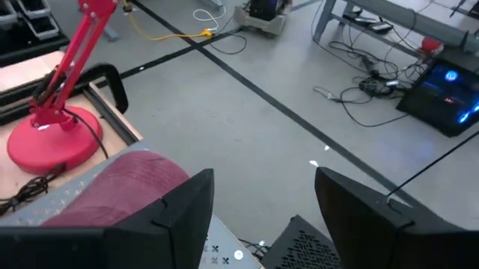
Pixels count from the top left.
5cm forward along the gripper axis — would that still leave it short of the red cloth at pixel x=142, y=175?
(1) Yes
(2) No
1

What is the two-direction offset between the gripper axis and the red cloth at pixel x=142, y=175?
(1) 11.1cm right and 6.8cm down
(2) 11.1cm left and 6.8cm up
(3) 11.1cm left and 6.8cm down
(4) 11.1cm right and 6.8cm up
3

